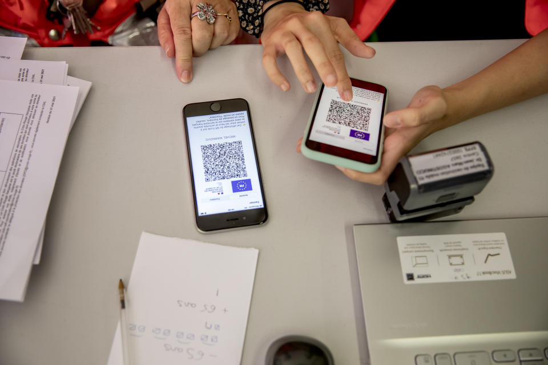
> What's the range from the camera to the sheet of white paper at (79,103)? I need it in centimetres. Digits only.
41.7
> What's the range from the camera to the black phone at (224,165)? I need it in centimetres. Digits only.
39.4
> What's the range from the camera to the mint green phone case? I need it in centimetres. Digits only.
35.9
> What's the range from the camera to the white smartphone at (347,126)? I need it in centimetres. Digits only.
37.9
